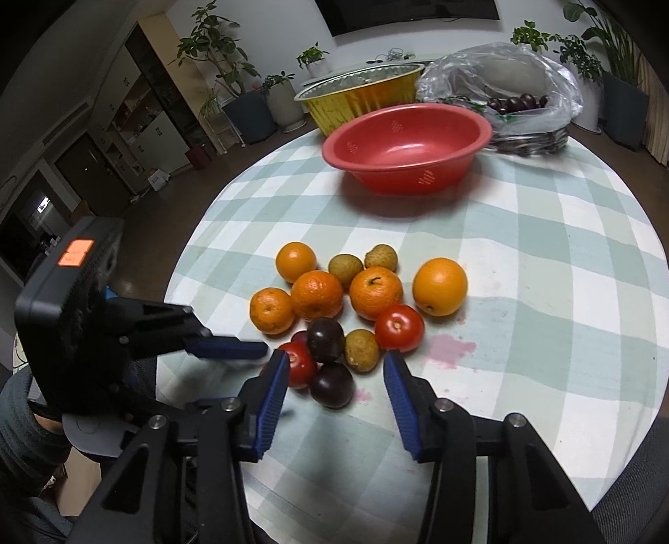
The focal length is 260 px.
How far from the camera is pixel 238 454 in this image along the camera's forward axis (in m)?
0.06

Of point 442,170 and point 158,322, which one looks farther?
point 442,170

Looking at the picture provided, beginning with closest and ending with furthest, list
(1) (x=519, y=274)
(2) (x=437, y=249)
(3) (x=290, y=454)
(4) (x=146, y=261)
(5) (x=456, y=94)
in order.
(3) (x=290, y=454)
(1) (x=519, y=274)
(2) (x=437, y=249)
(5) (x=456, y=94)
(4) (x=146, y=261)

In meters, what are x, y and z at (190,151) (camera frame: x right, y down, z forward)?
(-1.703, -1.474, 2.508)

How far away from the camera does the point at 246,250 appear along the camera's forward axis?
0.976 ft

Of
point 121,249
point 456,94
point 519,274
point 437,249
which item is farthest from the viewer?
point 121,249

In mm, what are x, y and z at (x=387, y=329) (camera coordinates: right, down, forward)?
(31, 33, 147)

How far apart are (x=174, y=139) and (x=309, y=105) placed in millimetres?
3454

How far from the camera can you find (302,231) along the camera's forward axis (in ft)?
0.92

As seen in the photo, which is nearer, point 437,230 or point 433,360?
point 433,360

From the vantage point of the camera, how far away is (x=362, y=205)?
0.898 ft

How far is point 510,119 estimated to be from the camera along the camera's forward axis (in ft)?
0.66

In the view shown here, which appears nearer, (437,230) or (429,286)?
(429,286)

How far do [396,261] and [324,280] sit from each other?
2.31 inches

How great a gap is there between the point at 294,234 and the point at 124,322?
0.642 feet

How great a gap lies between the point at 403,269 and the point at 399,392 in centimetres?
13.1

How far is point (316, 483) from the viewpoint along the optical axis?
0.12 metres

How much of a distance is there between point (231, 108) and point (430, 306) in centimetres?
266.2

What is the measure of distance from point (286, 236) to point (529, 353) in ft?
0.84

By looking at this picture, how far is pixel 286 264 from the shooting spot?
215mm

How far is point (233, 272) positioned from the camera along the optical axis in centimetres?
28.1

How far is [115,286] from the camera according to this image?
1760 millimetres

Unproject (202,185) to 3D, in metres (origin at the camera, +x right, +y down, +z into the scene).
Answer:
(-1.270, -0.858, 2.179)
